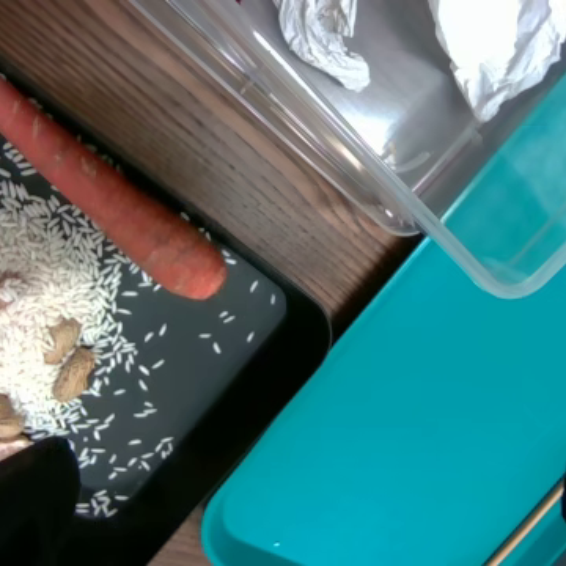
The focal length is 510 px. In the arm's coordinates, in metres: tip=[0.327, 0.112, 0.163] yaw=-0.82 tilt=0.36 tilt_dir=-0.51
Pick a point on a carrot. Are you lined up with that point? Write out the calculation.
Carrot: at (143, 227)
Going straight down, the gripper lands at: (209, 255)
Gap right in the picture ≈ -0.025 m
Gap up in the picture ≈ 0.014 m
Picture right, in the arm's axes = (cos(yaw), sin(yaw)) = (cos(-0.82), sin(-0.82)) = (0.682, -0.731)
Picture up, in the arm's axes = (-sin(yaw), cos(yaw)) = (0.731, 0.682)
Move = gap right × picture right + gap up × picture up = -0.025 × (0.682, -0.731) + 0.014 × (0.731, 0.682) = (-0.007, 0.028) m
Target = tip + move = (0.327, 0.112) + (-0.007, 0.028) = (0.320, 0.140) m
Distance to move = √((-0.007)² + 0.028²) = 0.029 m
Lined up (within 0.02 m)? 0.029 ≥ 0.02, so no
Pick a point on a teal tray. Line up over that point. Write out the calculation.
Teal tray: at (400, 469)
Going straight down, the gripper lands at: (209, 255)
Gap right in the picture ≈ 0.119 m
Gap up in the picture ≈ -0.167 m
Picture right, in the arm's axes = (cos(yaw), sin(yaw)) = (cos(-0.82), sin(-0.82)) = (0.682, -0.731)
Picture up, in the arm's axes = (-sin(yaw), cos(yaw)) = (0.731, 0.682)
Move = gap right × picture right + gap up × picture up = 0.119 × (0.682, -0.731) + (-0.167) × (0.731, 0.682) = (-0.041, -0.201) m
Target = tip + move = (0.327, 0.112) + (-0.041, -0.201) = (0.286, -0.089) m
Distance to move = √((-0.041)² + (-0.201)²) = 0.205 m
Lined up before moving (within 0.02 m)? 0.205 ≥ 0.02, so no
